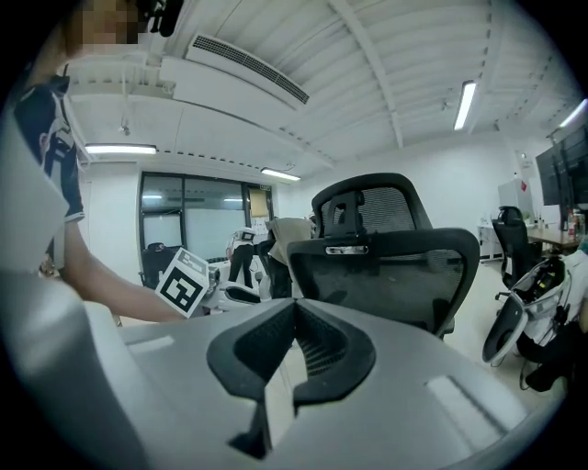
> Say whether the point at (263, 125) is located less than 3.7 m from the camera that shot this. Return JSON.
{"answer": true}
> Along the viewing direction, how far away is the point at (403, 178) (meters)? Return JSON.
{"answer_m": 0.24}
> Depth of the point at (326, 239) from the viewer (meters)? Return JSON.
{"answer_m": 0.28}
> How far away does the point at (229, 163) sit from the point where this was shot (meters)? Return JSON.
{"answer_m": 3.05}
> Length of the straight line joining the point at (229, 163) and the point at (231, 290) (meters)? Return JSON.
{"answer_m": 3.66}
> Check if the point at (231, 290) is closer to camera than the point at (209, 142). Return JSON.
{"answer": true}
